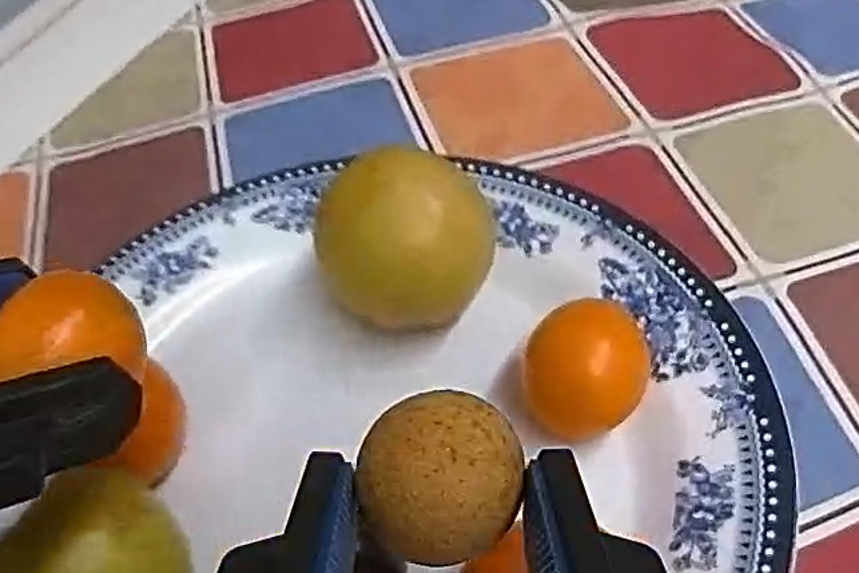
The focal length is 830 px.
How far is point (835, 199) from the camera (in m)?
0.251
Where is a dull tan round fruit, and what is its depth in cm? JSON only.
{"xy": [444, 453], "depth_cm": 11.5}
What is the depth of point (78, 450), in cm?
12.2
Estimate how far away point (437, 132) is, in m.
0.293
